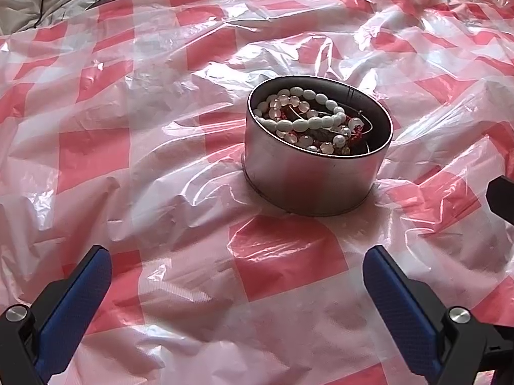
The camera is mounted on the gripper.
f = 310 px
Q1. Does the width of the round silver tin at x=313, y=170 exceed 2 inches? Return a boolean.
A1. True

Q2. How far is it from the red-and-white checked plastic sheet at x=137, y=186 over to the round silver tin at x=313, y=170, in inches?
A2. Approx. 4.3 inches

